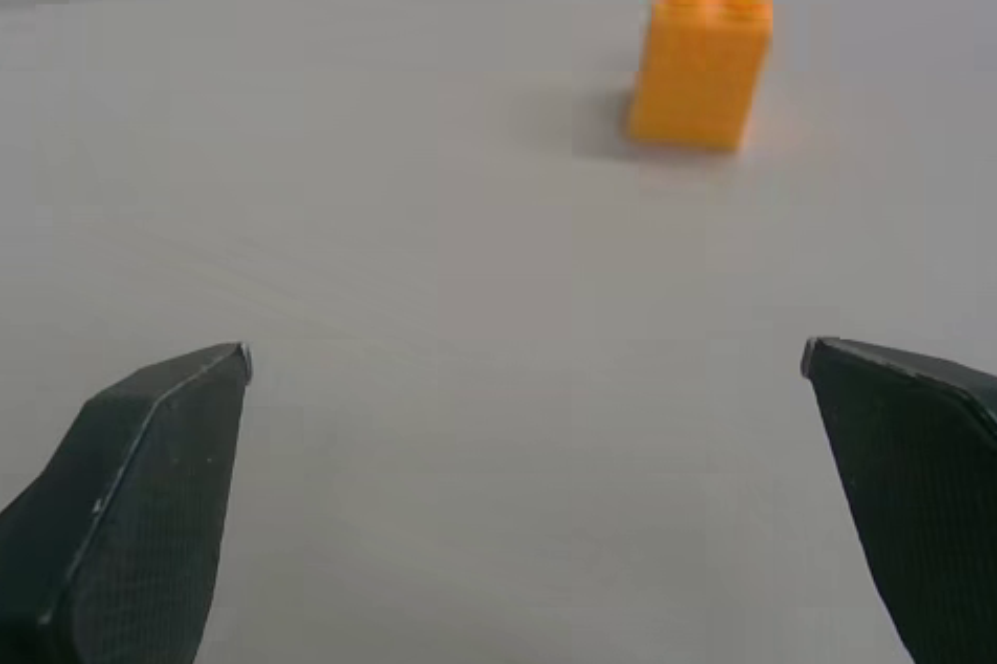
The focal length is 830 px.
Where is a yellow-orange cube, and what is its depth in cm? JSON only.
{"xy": [702, 55], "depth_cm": 21.1}
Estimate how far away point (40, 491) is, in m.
0.06
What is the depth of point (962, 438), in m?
0.07
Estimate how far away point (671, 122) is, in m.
0.23
